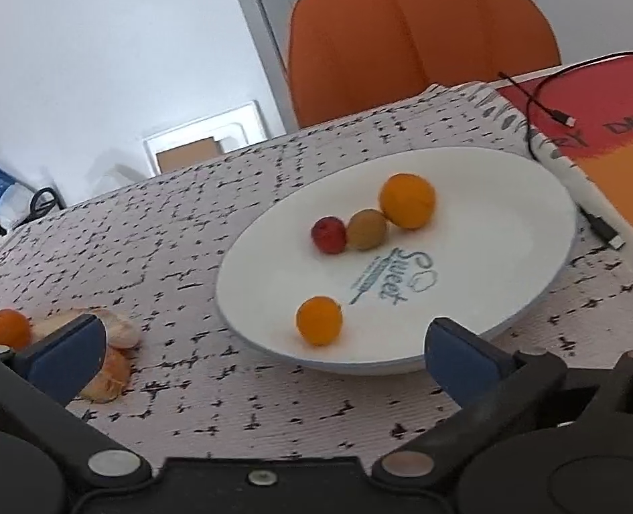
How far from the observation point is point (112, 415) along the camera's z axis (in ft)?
0.861

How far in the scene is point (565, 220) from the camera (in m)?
0.232

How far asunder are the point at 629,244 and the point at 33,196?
2109 millimetres

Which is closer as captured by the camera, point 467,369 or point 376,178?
point 467,369

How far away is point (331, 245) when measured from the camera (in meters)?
0.327

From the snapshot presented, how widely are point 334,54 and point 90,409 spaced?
2.197 ft

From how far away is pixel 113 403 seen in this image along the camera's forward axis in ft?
0.895

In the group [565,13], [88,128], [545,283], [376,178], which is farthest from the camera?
[88,128]

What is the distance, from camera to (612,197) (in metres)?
0.300

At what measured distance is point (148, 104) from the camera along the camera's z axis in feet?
5.734

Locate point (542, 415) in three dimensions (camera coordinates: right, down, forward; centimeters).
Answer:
(4.1, 2.9, 8.0)

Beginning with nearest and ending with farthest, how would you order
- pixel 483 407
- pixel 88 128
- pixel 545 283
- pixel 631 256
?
pixel 483 407
pixel 545 283
pixel 631 256
pixel 88 128

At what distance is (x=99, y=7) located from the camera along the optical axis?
154.4 cm

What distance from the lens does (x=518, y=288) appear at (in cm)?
23.0

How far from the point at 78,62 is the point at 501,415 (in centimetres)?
198.2

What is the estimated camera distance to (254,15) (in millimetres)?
1588

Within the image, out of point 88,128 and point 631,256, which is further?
point 88,128

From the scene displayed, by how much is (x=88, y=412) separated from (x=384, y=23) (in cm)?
76.3

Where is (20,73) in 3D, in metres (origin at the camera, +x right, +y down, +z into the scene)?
(-1.181, -0.716, 1.651)

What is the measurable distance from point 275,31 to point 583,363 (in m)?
1.674

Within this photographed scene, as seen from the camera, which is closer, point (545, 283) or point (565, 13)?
point (545, 283)

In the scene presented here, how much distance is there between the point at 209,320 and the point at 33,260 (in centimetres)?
31.6

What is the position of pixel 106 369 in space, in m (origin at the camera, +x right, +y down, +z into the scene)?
(-0.123, 0.070, 0.275)
